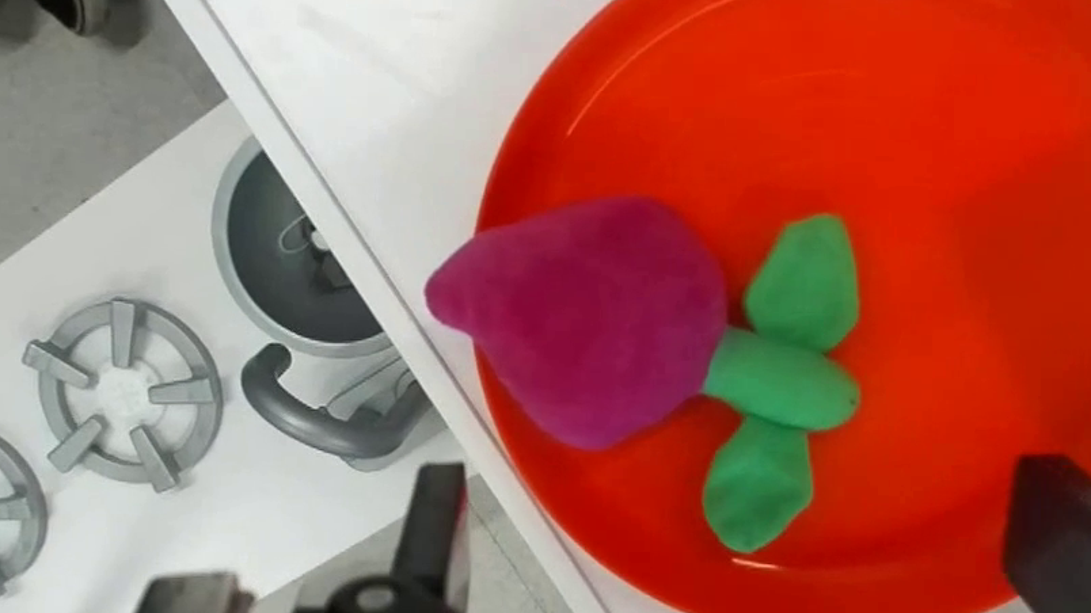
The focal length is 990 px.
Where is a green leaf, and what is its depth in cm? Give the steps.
Pixel: (801, 296)
Edge pixels: (780, 340), (846, 231)
Size in the image = sqrt((846 - 780)**2 + (340 - 231)**2) = 127 px
True size ~ 3.2 cm
Distance from the camera = focal length * true size / size in the image = 990 * 3.2 / 127 = 24.9 cm
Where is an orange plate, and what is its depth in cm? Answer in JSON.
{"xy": [873, 68], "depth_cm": 25.1}
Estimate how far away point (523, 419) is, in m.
0.271
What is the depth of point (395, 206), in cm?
27.8
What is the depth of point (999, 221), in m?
0.256
